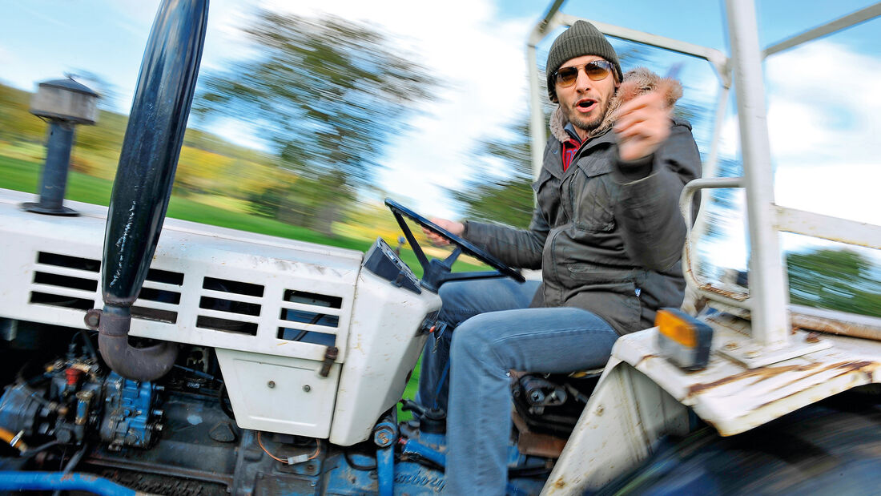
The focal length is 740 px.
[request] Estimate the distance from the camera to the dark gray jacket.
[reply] Estimated at 1.65 meters.
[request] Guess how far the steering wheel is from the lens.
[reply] Around 1.80 meters.
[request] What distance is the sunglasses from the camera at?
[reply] Close to 1.85 meters.
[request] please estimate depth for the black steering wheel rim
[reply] It's about 1.81 meters away.
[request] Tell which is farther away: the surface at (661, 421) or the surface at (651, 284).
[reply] I'd go with the surface at (651, 284).
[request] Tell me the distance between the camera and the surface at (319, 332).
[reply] The depth is 1.56 meters.
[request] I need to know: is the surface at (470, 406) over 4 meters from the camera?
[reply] No
